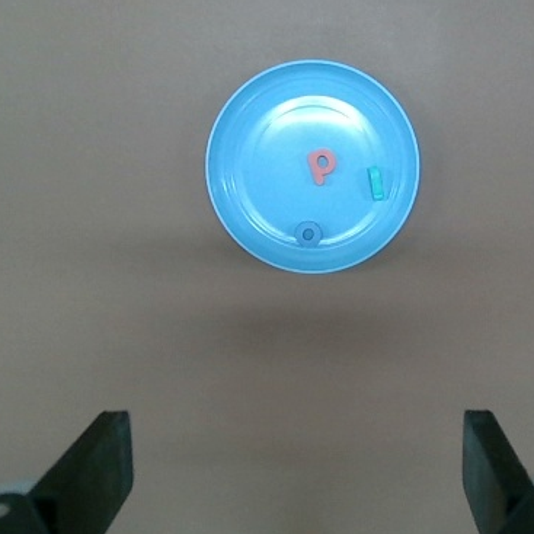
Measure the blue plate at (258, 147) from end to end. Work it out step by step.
True span ≈ 19.9 cm
Endpoints: (205, 166), (419, 166)
Apparent span = 419 − 205 = 214 px
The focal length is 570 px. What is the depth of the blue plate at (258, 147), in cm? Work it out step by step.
Distance from the camera = focal length × true span / apparent span = 570 × 19.9 / 214 = 53.0 cm
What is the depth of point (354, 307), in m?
0.567
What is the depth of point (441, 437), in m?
0.588
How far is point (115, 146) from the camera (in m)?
0.539
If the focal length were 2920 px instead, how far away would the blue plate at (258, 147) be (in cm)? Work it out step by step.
Distance from the camera = focal length × true span / apparent span = 2920 × 19.9 / 214 = 271.5 cm
